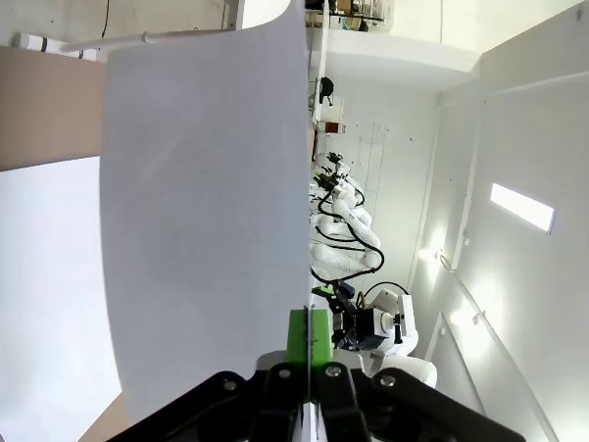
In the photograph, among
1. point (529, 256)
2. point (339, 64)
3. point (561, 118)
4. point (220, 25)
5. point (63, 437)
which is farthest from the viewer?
point (339, 64)

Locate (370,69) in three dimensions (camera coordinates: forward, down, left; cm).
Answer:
(364.1, -169.8, -84.8)

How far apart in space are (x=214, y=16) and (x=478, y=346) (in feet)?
11.80

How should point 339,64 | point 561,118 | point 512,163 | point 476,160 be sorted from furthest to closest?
point 339,64
point 476,160
point 512,163
point 561,118

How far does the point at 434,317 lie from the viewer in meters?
3.87

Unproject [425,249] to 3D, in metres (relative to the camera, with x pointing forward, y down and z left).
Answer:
(4.443, 0.368, -1.734)

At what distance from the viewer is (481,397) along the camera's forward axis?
2.41 m

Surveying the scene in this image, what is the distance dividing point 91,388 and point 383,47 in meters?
3.62

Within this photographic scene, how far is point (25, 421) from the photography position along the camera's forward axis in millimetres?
212

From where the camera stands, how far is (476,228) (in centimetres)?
299.8

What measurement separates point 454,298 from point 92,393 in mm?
3654

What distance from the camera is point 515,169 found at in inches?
93.02

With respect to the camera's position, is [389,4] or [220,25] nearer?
[220,25]

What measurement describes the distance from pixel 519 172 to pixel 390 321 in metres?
2.35

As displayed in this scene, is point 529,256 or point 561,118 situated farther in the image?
point 529,256

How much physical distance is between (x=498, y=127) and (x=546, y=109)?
0.73 m

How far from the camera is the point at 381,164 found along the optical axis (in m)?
4.47

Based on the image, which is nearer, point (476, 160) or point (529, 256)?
point (529, 256)

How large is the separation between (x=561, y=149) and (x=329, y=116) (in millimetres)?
2732

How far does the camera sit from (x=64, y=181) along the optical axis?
0.27m

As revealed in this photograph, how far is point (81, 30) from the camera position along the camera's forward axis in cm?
118.3

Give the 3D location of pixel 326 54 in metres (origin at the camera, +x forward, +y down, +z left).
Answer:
(3.357, -1.714, -0.330)

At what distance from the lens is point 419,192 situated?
14.670 ft
